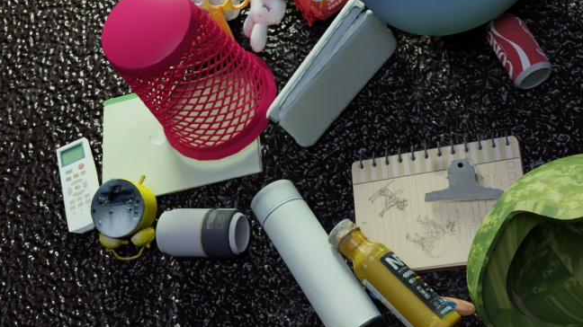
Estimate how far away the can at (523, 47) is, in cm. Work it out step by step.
Edge pixels: (497, 17), (539, 84)
Actual size ≈ 10.5 cm
Apparent size = √((539 − 497)² + (84 − 17)²) = 79 px
Focal length ≈ 830 px
Distance from the camera = focal length × actual size / apparent size = 830 × 10.5 / 79 = 110.3 cm
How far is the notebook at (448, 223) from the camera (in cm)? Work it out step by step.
Edge pixels: (351, 174), (523, 174)
Actual size ≈ 22.0 cm
Apparent size = 523 − 351 = 172 px
Distance from the camera = focal length × actual size / apparent size = 830 × 22.0 / 172 = 106.2 cm
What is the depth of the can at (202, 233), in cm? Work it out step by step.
Edge pixels: (155, 233), (250, 233)
Actual size ≈ 12.8 cm
Apparent size = 250 − 155 = 95 px
Distance from the camera = focal length × actual size / apparent size = 830 × 12.8 / 95 = 111.8 cm
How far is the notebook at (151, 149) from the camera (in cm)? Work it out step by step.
Edge pixels: (102, 128), (262, 170)
Actual size ≈ 24.7 cm
Apparent size = √((262 − 102)² + (170 − 128)²) = 165 px
Distance from the camera = focal length × actual size / apparent size = 830 × 24.7 / 165 = 124.2 cm
